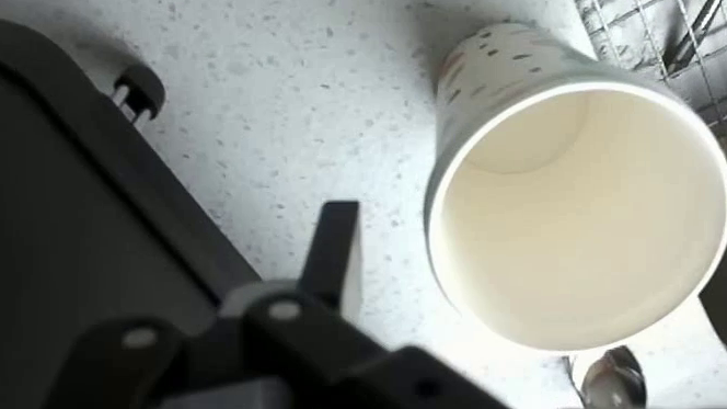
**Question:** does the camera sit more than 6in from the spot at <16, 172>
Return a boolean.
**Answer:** true

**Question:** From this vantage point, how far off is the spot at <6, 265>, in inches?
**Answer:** about 7.5in

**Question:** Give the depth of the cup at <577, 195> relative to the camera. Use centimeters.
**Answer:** about 30.9cm

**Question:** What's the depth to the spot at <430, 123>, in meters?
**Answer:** about 0.338m

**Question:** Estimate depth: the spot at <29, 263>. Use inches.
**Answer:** about 7.8in

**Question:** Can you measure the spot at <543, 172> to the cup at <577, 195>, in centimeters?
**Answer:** about 3.4cm

